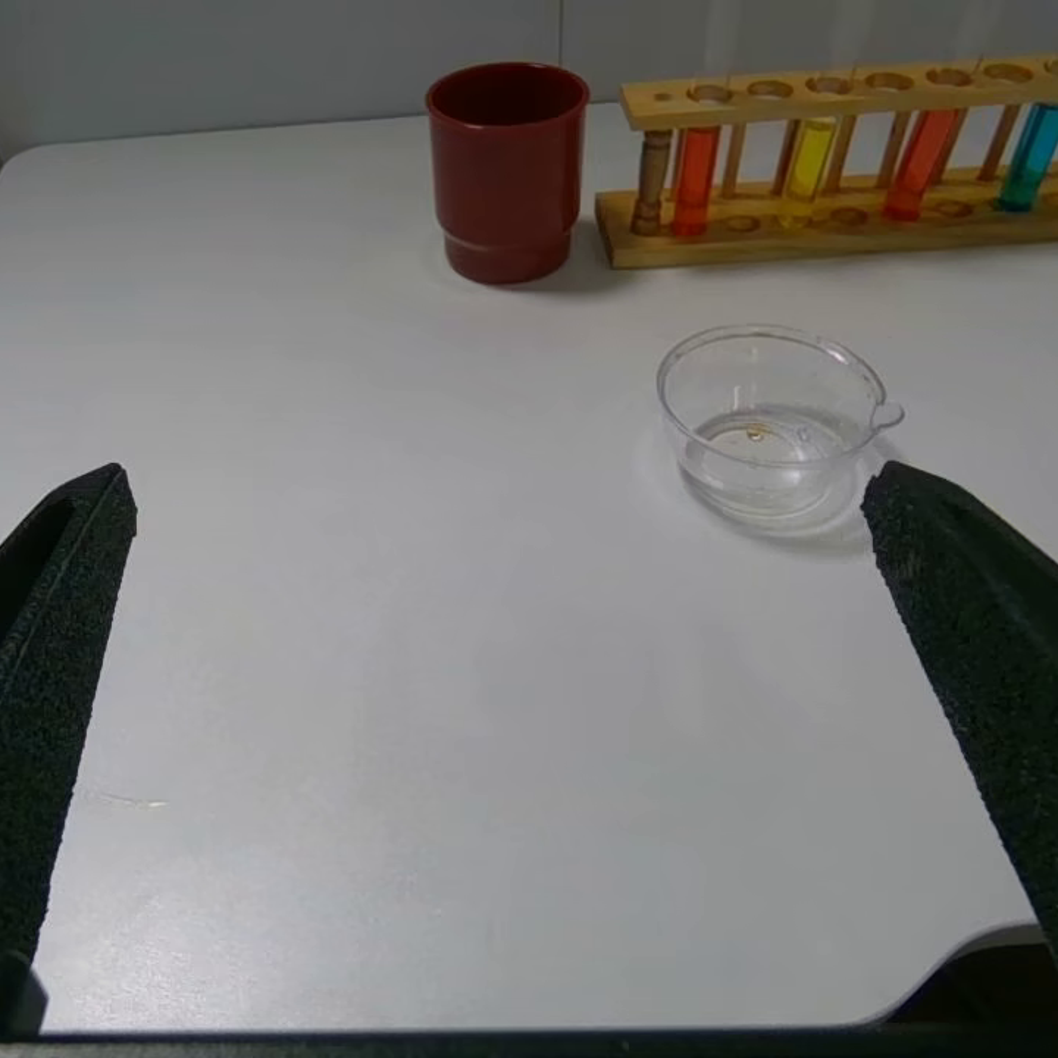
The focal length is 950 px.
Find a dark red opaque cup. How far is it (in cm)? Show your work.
Location: (490, 156)
Endpoints: (507, 63), (507, 282)
Span in pixels = 282 - 63 = 219 px
True span: about 11.4 cm
Depth = focal length * true span / span in pixels = 950 * 11.4 / 219 = 49.5 cm
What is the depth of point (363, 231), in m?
0.544
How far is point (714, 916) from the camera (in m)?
0.274
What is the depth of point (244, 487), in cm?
41.0
